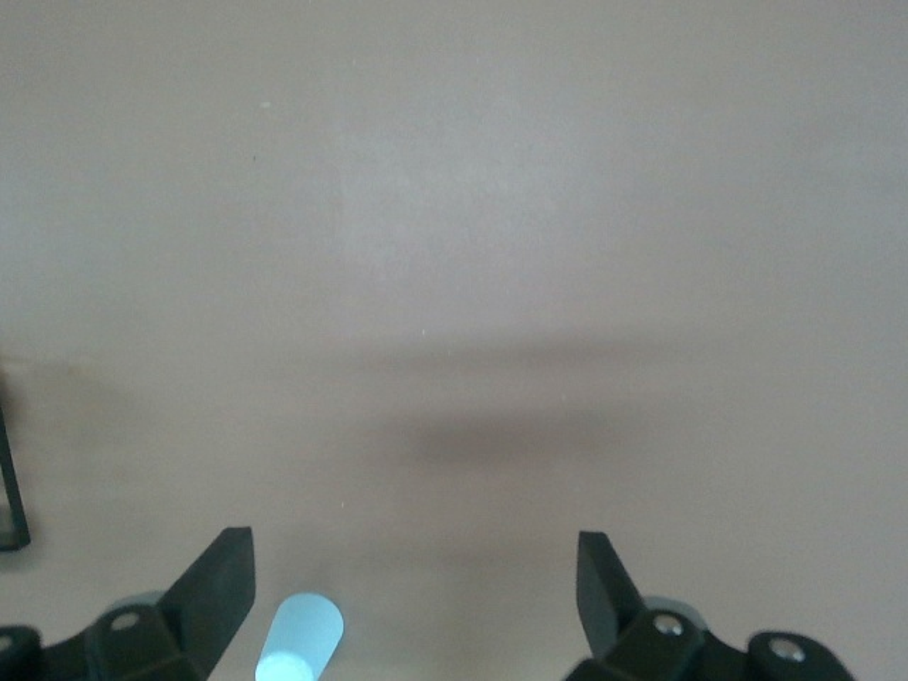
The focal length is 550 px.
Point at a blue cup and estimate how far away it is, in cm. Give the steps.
Pixel: (300, 643)
Edges: (268, 630), (334, 652)
Span in the image = √((334 − 268)² + (652 − 630)²) = 70 px
Actual span ≈ 7.1 cm
Distance = focal length × actual span / span in the image = 550 × 7.1 / 70 = 55.8 cm
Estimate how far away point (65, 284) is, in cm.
54.8
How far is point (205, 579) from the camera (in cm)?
12.2
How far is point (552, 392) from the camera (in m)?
0.553
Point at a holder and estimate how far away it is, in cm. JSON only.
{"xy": [12, 497], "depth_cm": 57.9}
